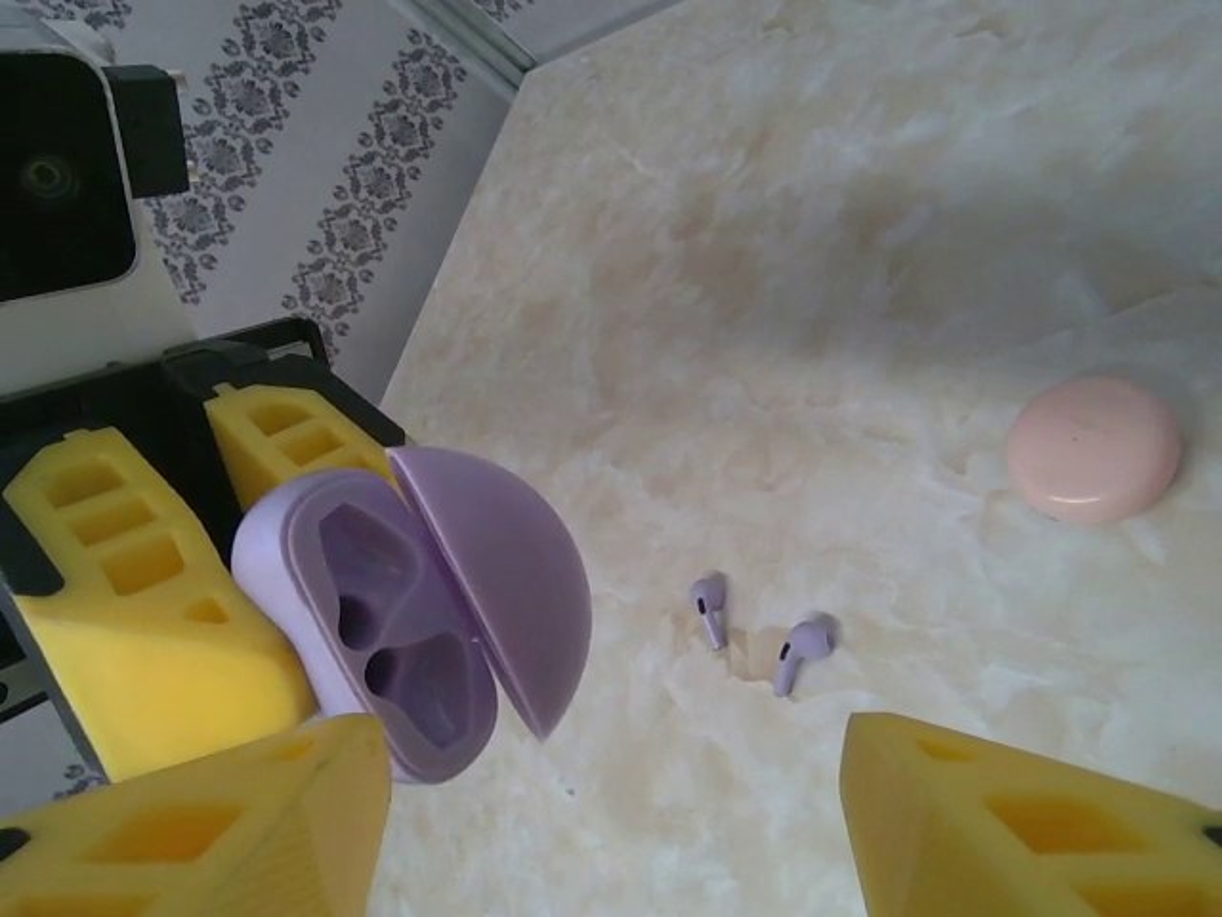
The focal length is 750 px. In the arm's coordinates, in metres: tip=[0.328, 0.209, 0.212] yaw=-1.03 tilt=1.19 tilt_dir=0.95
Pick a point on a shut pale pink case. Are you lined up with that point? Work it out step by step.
Shut pale pink case: pixel (1095, 446)
Spot straight below the gripper: (1107, 851)
Gap right in the picture: about 0.039 m
Gap up in the picture: about 0.110 m
Picture right, in the arm's axes = (cos(yaw), sin(yaw)) = (cos(-1.03), sin(-1.03)) = (0.515, -0.857)
Picture up, in the arm's axes = (-sin(yaw), cos(yaw)) = (0.857, 0.515)
Move = gap right * picture right + gap up * picture up = 0.039 * (0.515, -0.857) + 0.110 * (0.857, 0.515) = (0.114, 0.023) m
Target = tip + move = (0.328, 0.209) + (0.114, 0.023) = (0.442, 0.232) m
Length of the move = sqrt(0.114^2 + 0.023^2) = 0.116 m
Lined up (within 0.02 m)? 0.116 >= 0.02, so no
